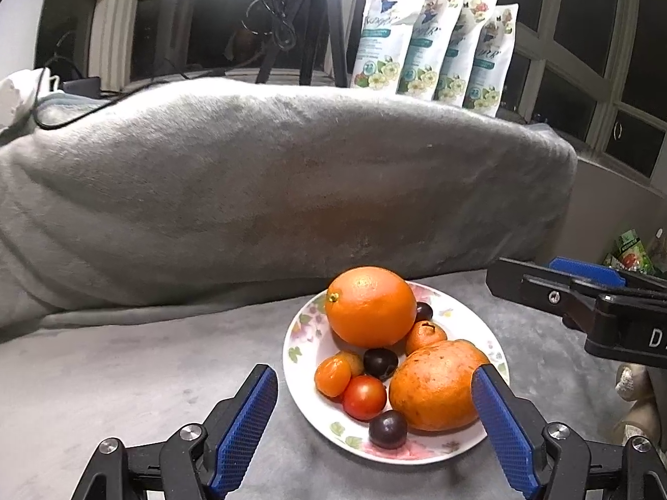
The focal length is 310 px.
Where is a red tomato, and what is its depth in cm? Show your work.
Position in the image: (362, 400)
Opposite edges: (354, 418), (375, 377)
Size in the image = sqrt((375 - 354)**2 + (418 - 377)**2) = 46 px
Physical size ~ 3.2 cm
Depth = focal length * physical size / size in the image = 310 * 3.2 / 46 = 21.6 cm
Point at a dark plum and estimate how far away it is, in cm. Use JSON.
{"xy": [387, 428], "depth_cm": 17.7}
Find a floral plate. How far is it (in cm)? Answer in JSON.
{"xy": [308, 341], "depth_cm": 24.1}
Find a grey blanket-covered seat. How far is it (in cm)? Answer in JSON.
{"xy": [150, 242], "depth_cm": 20.2}
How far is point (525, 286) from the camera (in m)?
0.13
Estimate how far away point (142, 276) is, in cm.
22.1
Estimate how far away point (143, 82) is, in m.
0.60
